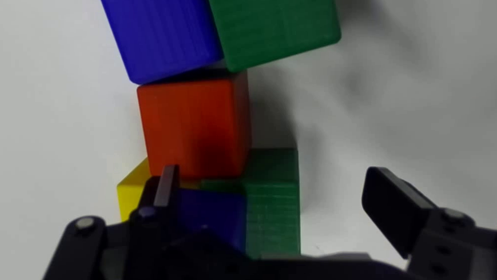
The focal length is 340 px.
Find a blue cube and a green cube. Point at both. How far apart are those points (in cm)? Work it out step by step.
Blue cube: pixel (155, 2), depth ≈ 15.6 cm
Green cube: pixel (267, 182), depth ≈ 17.0 cm
Gap across the image ≈ 10.0 cm
Depth gap = 17.0 − 15.6 = 1.4 cm
Distance = √(gap across the image² + depth gap²) = √(10.0² + 1.4²) = 10.1 cm
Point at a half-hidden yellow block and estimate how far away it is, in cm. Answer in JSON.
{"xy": [131, 186], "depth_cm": 19.1}
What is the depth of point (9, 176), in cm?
28.0
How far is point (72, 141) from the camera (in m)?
0.25
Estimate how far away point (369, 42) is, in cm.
18.4
